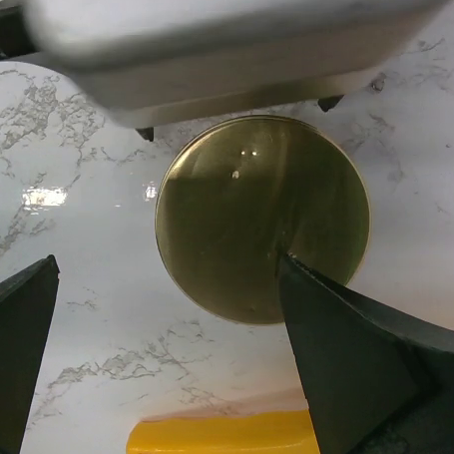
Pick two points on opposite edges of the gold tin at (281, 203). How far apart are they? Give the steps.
Physical size ~ 8.2 cm
Opposite edges: (167, 270), (352, 162)
Size in pixels = sqrt((352 - 167)**2 + (270 - 162)**2) = 214 px
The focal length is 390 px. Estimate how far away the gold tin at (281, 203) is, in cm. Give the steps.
Distance = focal length * physical size / size in pixels = 390 * 8.2 / 214 = 14.9 cm
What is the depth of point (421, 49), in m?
0.190
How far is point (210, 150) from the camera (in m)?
0.150
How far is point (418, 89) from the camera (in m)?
0.193
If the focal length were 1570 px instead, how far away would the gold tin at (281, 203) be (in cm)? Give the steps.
Distance = focal length * physical size / size in pixels = 1570 * 8.2 / 214 = 60.2 cm
